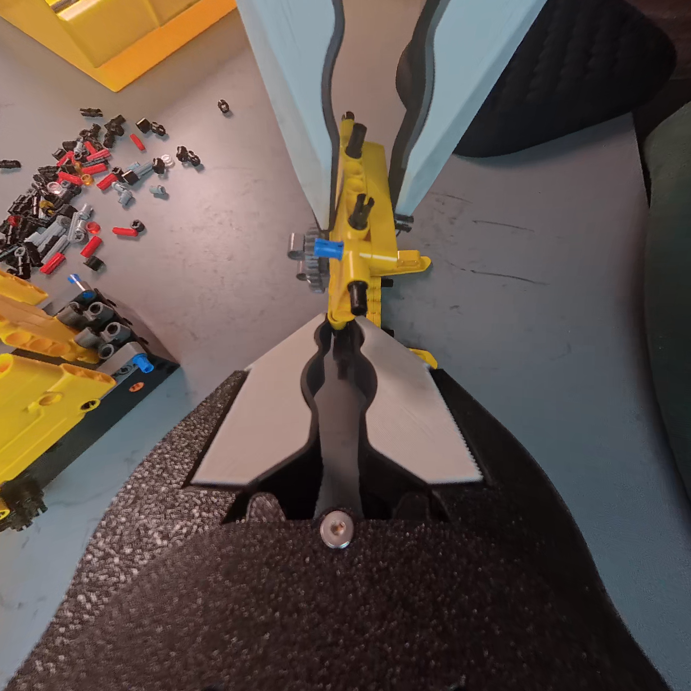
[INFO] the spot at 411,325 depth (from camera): 16.8cm
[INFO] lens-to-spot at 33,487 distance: 13.8cm
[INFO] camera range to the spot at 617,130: 20.3cm
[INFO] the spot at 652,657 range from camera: 11.7cm
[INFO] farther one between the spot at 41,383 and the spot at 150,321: the spot at 150,321
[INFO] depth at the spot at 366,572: 4.7cm
